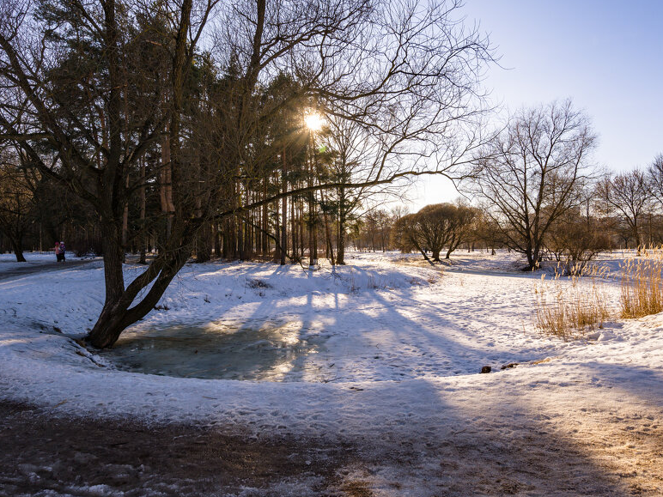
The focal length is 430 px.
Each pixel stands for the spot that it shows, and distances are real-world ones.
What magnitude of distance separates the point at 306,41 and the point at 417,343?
586 centimetres

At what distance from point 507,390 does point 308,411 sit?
5.98 ft

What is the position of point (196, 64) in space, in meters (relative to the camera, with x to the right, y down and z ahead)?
(-3.05, -4.19, 9.93)

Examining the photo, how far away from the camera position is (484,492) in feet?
7.40

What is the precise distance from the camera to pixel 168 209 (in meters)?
11.3

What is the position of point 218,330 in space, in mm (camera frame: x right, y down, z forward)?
(-2636, 1935, 10434)

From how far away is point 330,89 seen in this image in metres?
6.94

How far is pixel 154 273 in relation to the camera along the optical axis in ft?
24.5

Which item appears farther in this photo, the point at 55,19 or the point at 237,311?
the point at 237,311

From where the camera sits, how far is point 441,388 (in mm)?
4141

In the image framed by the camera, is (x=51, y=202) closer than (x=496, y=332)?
No

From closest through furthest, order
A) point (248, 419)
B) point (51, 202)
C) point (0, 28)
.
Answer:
point (248, 419), point (0, 28), point (51, 202)

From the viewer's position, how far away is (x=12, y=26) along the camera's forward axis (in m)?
6.56

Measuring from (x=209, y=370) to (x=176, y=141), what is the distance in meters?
3.67

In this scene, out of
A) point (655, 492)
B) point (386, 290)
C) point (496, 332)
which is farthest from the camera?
point (386, 290)

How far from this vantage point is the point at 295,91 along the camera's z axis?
6.86 metres

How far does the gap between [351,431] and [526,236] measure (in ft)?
89.2

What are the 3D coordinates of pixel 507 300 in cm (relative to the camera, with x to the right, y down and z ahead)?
(538, 156, 1293)

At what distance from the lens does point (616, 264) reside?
25.3 meters

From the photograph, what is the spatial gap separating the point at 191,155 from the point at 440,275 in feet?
56.8

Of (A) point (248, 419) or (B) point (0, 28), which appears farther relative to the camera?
(B) point (0, 28)

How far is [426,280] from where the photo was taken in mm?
19681

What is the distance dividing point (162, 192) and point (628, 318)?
9935 mm
